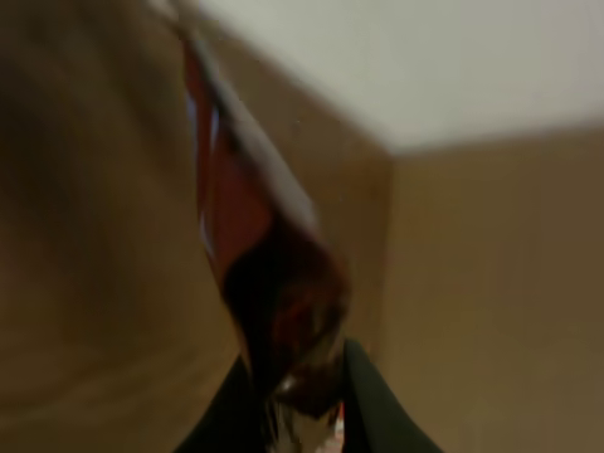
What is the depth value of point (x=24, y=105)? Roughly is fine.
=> ~25 centimetres
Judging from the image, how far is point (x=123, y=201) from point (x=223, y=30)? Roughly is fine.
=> ~20 centimetres
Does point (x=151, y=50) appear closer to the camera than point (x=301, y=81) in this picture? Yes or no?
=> yes
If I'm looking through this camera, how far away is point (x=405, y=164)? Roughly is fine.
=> ~70 centimetres
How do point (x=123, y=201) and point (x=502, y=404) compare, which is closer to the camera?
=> point (x=123, y=201)
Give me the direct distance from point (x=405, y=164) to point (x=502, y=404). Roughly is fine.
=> ~39 centimetres
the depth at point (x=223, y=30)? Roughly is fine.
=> ~39 centimetres
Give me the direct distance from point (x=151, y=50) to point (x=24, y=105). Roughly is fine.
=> ~11 centimetres
